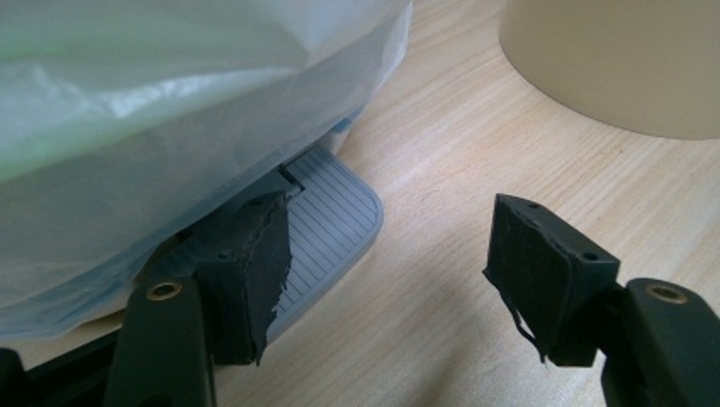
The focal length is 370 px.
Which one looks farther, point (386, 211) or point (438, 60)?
point (438, 60)

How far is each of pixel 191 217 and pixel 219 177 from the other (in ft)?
0.035

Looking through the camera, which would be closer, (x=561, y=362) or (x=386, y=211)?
(x=561, y=362)

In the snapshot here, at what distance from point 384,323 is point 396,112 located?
9.3 centimetres

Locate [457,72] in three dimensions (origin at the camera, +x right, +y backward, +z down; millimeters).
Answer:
(48, -182, -65)

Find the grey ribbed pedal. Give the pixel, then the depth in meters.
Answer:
[337,217], 0.120 meters

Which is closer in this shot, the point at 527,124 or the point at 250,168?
the point at 250,168

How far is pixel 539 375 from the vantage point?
0.342ft

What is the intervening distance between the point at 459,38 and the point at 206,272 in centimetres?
18.8

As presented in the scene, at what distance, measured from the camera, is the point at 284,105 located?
0.080 meters

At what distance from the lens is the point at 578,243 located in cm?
6.9

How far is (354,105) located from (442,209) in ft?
0.178

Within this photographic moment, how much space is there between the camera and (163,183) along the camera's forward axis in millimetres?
68

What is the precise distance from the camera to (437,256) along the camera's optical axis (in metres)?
0.125

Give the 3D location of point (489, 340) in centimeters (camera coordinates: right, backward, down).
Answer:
(3.9, -11.0, 4.1)

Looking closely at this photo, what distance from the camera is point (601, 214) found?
13.6cm

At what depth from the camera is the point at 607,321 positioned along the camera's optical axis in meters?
0.064

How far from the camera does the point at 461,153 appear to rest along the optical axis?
15.2 centimetres
